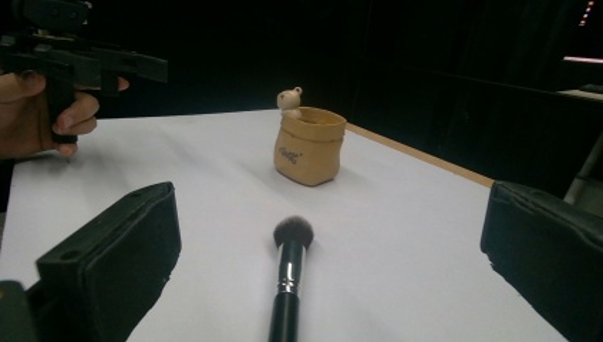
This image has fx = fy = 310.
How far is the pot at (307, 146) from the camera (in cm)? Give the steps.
Physical size ≈ 7.9 cm
Edge pixels: (277, 135), (342, 139)
Size in the image = √((342 − 277)² + (139 − 135)²) = 65 px
Depth = focal length × physical size / size in the image = 310 × 7.9 / 65 = 37.7 cm
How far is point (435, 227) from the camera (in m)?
0.320
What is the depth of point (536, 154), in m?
1.719
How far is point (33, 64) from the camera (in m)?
0.246
